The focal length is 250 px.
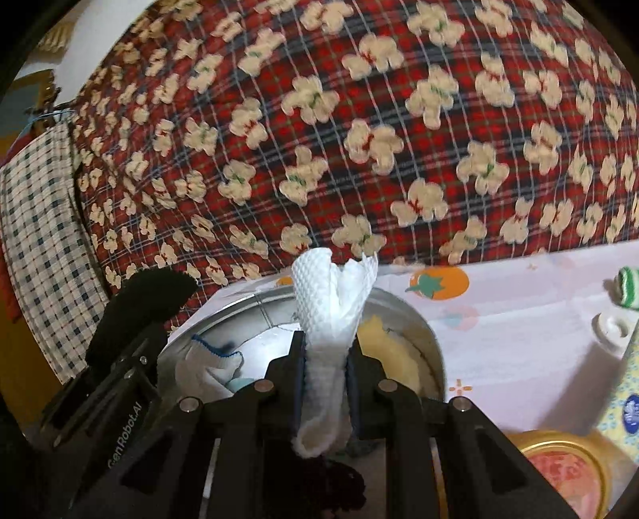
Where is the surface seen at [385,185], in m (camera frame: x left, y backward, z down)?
(-0.082, -0.295, -0.115)

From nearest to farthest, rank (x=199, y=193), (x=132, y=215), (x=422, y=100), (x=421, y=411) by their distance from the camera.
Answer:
(x=421, y=411) → (x=422, y=100) → (x=199, y=193) → (x=132, y=215)

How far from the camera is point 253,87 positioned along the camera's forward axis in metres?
0.26

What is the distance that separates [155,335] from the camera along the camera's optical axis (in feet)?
0.42

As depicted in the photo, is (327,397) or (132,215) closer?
(327,397)

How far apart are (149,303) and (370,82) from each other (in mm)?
322

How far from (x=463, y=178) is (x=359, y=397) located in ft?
0.98

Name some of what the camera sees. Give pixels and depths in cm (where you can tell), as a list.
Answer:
- white textured cloth (330, 319): 10.3 cm
- open yellow tin (563, 475)
- white cap (611, 331)
- yellow sponge (389, 351)
- white tablecloth (519, 304): 22.1 cm
- yellow patterned packet (627, 399)

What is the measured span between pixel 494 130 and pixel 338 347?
32.0cm

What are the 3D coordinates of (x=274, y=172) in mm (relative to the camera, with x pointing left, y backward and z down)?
(67, -322, -146)

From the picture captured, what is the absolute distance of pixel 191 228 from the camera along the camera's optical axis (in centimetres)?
44.3

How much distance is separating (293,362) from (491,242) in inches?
13.51

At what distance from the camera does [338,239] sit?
360mm

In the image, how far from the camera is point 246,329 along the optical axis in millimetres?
293

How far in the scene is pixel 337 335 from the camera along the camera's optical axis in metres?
0.10

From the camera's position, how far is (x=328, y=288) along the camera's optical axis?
0.362 feet

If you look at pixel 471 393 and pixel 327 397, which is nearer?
pixel 327 397

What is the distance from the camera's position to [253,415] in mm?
63
